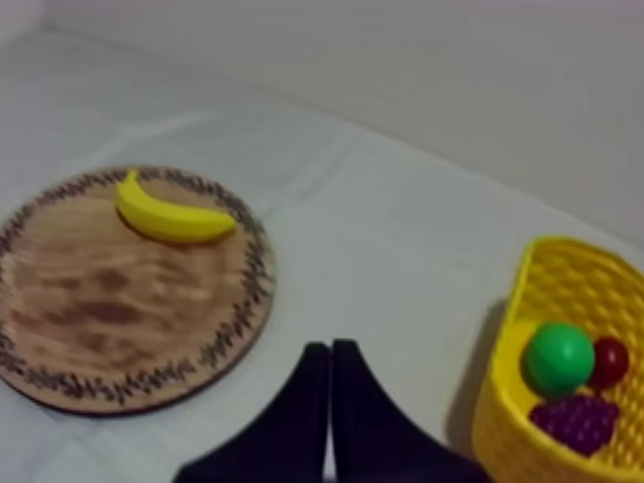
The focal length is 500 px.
checking depth order, the small red fruit near (612,361) or pixel (575,55) nearer the camera?
Answer: the small red fruit near (612,361)
Please determine how far apart the banana near (171,216) and pixel (397,393) are.
Answer: about 26cm
distance the board near (98,302) and the small red fruit near (612,361)
Answer: about 47cm
how far away is the green fruit near (558,356) from the camera in this shot
Answer: about 38cm
